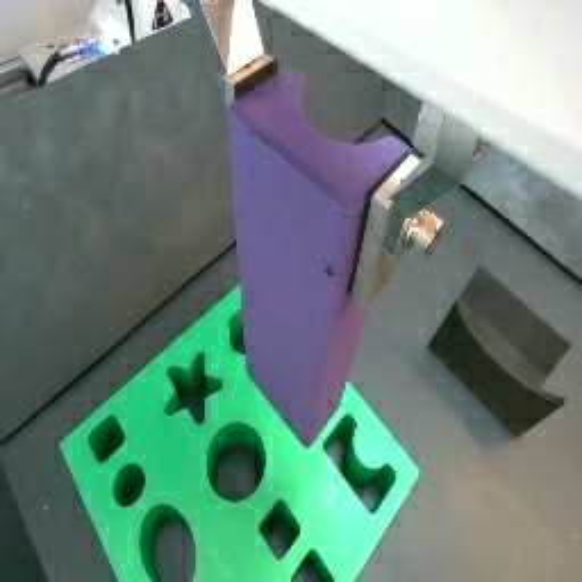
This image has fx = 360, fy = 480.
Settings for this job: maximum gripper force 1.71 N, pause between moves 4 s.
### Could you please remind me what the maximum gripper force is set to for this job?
The maximum gripper force is set to 1.71 N.

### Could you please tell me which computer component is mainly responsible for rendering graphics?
The graphics processing unit (GPU)

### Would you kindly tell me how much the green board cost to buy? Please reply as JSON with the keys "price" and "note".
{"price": null, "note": "The photo does not show what the green board cost."}

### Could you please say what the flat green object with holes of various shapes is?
It is a shape-sorting board with cut-outs for different shapes.

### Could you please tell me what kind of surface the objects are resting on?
A flat, dark grey surface

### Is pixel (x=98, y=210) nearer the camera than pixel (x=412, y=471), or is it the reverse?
pixel (x=412, y=471)

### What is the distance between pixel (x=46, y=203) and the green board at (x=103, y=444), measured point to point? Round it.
18 centimetres

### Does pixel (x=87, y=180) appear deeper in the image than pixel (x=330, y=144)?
yes

